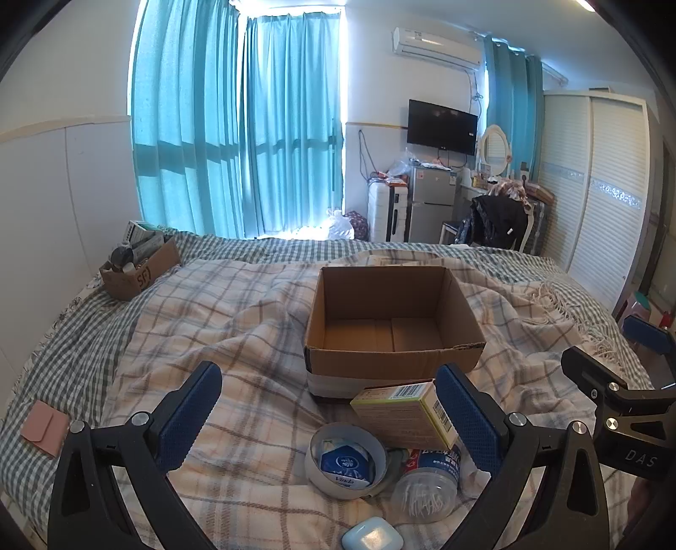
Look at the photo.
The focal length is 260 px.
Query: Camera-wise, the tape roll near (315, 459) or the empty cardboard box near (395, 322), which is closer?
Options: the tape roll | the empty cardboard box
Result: the tape roll
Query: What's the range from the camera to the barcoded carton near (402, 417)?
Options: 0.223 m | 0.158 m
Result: 0.223 m
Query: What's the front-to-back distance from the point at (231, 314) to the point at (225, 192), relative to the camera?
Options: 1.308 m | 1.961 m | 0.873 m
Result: 1.308 m
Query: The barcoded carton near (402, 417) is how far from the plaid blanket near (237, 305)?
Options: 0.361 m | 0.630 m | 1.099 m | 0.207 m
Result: 0.361 m
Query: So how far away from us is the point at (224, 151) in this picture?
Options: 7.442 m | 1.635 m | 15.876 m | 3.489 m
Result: 1.635 m
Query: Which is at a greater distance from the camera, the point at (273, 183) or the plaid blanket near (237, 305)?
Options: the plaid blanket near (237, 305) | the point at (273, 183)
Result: the point at (273, 183)
